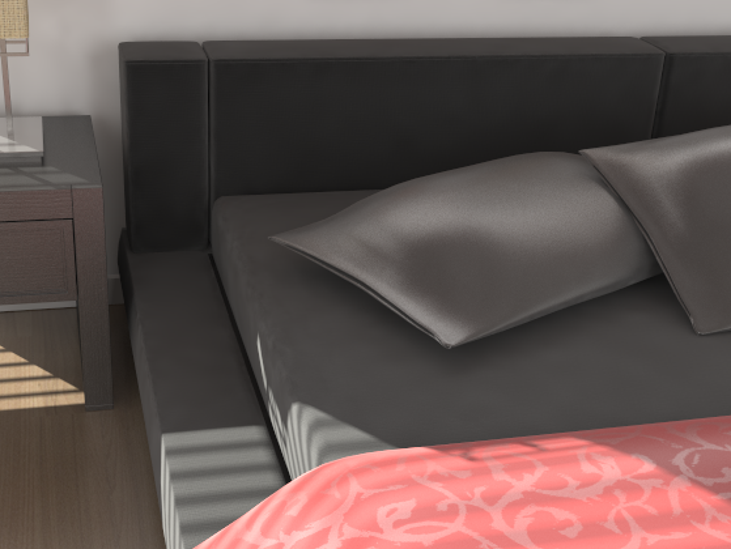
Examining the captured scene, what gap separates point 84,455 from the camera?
6.34 ft

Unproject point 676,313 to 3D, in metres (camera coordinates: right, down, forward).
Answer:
(0.49, 0.06, 1.84)

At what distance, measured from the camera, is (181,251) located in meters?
2.26

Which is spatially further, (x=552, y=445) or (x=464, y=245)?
(x=464, y=245)

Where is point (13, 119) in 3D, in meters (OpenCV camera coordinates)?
(-0.64, -0.28, 2.13)

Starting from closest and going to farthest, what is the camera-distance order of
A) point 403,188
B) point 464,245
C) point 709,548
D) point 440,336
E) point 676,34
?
point 709,548 < point 440,336 < point 464,245 < point 403,188 < point 676,34

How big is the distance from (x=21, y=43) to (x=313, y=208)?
634mm

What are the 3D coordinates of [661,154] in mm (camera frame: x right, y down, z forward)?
(496, -200, 1959)

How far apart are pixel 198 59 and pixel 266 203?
11.4 inches

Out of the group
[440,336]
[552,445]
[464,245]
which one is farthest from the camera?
[464,245]

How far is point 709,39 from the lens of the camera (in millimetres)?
2435

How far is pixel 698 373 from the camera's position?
166cm

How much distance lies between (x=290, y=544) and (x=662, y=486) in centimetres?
43

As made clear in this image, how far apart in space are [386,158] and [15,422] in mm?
858

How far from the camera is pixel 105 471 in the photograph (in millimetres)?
1895

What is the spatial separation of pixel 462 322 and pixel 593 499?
0.42m

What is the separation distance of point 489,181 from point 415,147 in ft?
1.33

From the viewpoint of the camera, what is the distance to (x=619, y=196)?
196cm

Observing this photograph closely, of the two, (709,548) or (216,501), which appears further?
(216,501)

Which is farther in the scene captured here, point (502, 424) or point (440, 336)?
point (440, 336)

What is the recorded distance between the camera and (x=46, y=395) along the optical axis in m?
2.10

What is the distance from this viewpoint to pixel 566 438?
1.43 meters

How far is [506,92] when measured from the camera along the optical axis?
2290 millimetres
